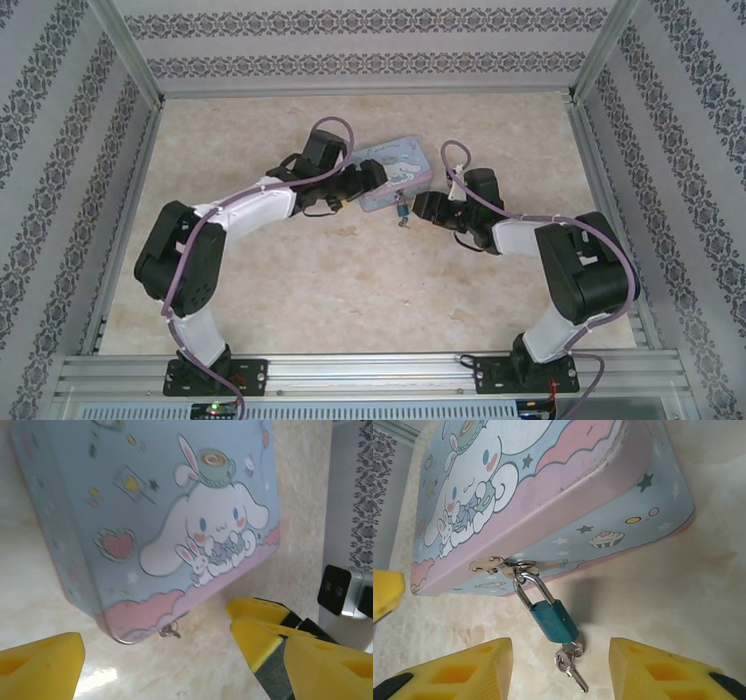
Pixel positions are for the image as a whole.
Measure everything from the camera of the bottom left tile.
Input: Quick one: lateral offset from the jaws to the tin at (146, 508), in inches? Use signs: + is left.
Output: +0.7
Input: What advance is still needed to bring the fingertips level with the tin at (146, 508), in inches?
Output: 1.6
